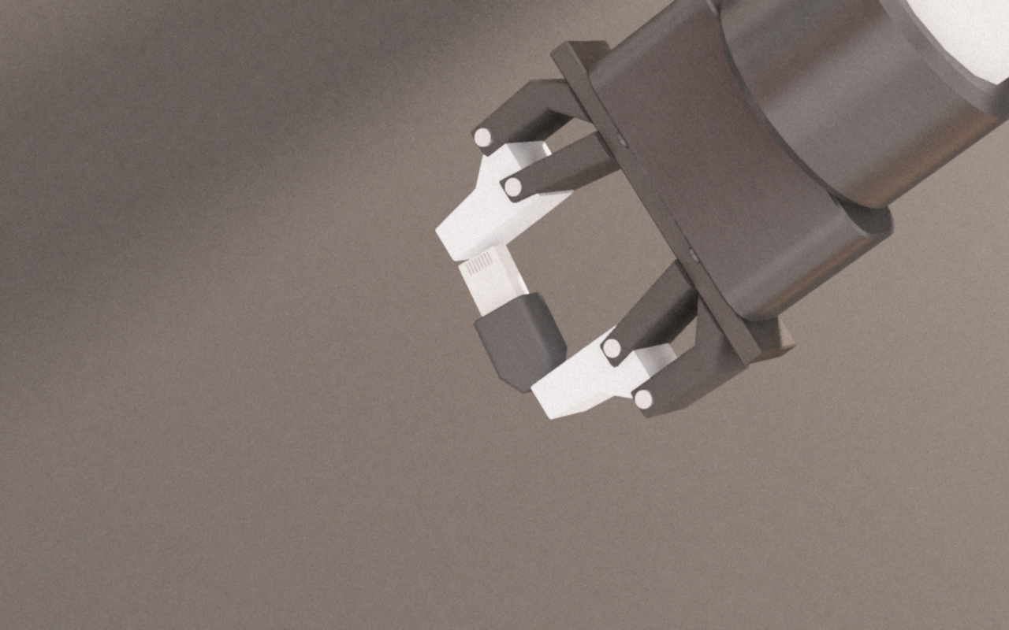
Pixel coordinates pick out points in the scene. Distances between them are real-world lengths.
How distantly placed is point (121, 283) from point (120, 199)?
0.028 meters

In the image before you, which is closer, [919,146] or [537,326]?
[919,146]

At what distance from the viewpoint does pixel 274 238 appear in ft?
3.287

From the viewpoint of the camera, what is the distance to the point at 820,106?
2.392 feet

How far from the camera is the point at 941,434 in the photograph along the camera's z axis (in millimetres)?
984

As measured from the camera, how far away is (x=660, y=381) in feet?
2.543

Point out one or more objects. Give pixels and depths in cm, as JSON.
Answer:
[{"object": "plug", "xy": [512, 320], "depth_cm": 80.0}]

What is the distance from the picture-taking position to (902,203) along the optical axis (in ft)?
3.300

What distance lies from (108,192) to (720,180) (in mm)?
304

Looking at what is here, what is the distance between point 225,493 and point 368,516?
0.045 metres

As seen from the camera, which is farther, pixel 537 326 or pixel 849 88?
pixel 537 326

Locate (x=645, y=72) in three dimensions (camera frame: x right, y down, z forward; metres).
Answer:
(0.034, -0.059, 0.767)

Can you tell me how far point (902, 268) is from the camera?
1.000m

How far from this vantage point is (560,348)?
80.2cm

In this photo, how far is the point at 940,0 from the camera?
72.0 cm

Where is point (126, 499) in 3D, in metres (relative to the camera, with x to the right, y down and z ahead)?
(-0.117, 0.057, 0.977)

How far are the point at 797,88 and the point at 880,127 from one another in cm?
2.1

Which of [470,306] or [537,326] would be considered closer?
[537,326]
